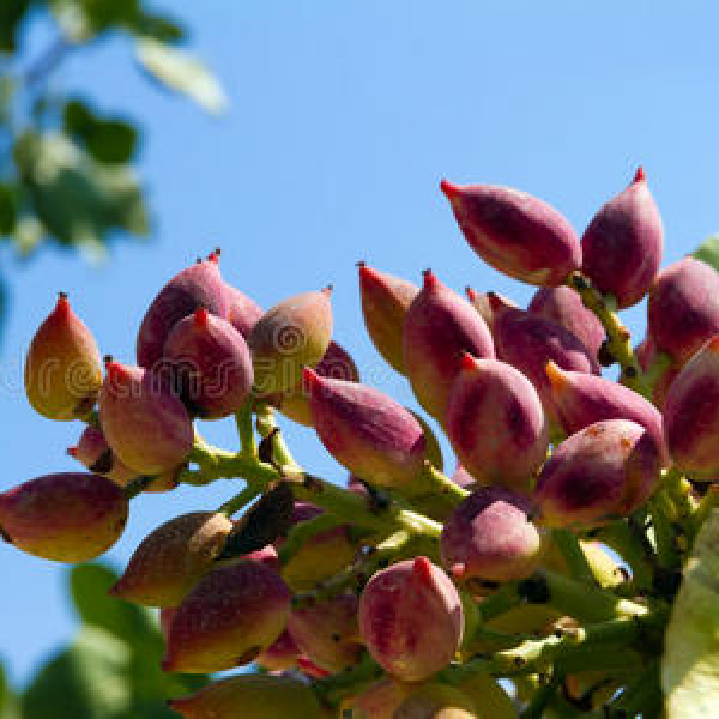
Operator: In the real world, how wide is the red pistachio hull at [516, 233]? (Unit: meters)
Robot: 0.011 metres.
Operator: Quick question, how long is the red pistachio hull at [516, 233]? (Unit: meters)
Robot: 0.022 metres.
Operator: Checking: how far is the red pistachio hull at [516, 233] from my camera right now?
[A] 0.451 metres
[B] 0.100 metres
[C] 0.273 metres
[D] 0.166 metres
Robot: C
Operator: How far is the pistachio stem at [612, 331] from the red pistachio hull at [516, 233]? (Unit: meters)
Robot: 0.019 metres.
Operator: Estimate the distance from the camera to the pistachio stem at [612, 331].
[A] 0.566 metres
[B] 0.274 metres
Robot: B
